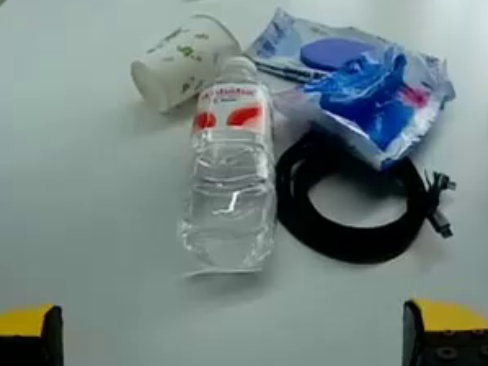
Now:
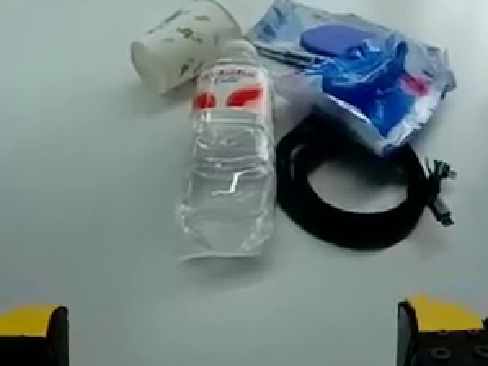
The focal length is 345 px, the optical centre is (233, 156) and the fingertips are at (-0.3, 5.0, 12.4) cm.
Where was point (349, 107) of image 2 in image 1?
[347, 123]
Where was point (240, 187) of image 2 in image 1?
[240, 205]
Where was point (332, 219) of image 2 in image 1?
[332, 234]
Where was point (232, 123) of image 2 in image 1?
[232, 142]
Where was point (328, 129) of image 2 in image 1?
[327, 145]
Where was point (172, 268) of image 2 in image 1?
[174, 285]
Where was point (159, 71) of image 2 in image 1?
[159, 89]
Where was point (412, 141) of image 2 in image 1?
[411, 154]
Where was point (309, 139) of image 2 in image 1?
[308, 155]
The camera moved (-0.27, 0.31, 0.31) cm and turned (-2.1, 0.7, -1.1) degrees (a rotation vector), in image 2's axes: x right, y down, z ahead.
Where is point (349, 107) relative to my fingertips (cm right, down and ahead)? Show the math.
Match in image 1: (347, 123)
Lens distortion: small
Without the rotation = (347, 123) rotated by (2.1, -0.7, 1.1) degrees = (344, 113)
Disparity in y = 113 - 107 = 6 px, too small to triangulate
Estimated depth ≈ 20.7 cm
Right of the camera ≈ 7.3 cm
Down from the camera ≈ -3.0 cm
From the fingertips = (right, down, depth) - fingertips = (7.3, -3.0, 20.7) - (-0.3, 5.0, 12.4) = (7.6, -8.0, 8.3) cm
If I closed now, would that point be between the fingertips? no
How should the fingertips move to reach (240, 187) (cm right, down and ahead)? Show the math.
Match in image 1: (240, 205)
Lens distortion: small
Without the rotation = (240, 205) rotated by (2.1, -0.7, 1.1) degrees = (235, 192)
Disparity in x = 235 - 240 = -5 px, too small to triangulate
Estimated depth ≈ 19.0 cm
Right of the camera = (x - centre x) * depth / focal length = (240 - 233) * 19.0 / 345 = 0.4 cm
Down from the camera = (y - centre y) * depth / focal length = (187 - 156) * 19.0 / 345 = 1.7 cm
From the fingertips = (right, down, depth) - fingertips = (0.4, 1.7, 19.0) - (-0.3, 5.0, 12.4) = (0.7, -3.3, 6.6) cm
If I closed now, would that point be between the fingertips? no
